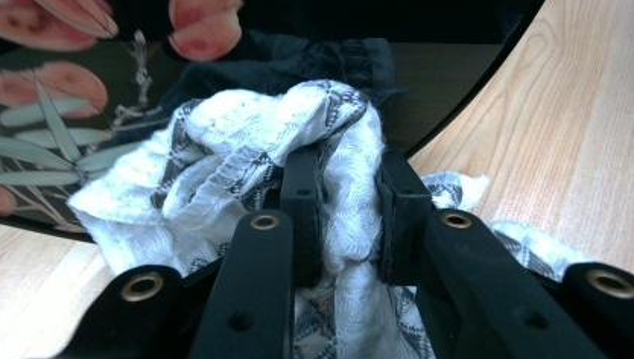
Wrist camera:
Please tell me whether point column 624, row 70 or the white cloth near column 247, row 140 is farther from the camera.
point column 624, row 70
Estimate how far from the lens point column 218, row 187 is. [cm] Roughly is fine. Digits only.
9
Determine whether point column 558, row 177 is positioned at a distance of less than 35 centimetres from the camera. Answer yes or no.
yes
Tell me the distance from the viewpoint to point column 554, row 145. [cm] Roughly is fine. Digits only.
15
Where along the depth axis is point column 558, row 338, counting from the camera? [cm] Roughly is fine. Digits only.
5
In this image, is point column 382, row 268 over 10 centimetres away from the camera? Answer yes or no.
no
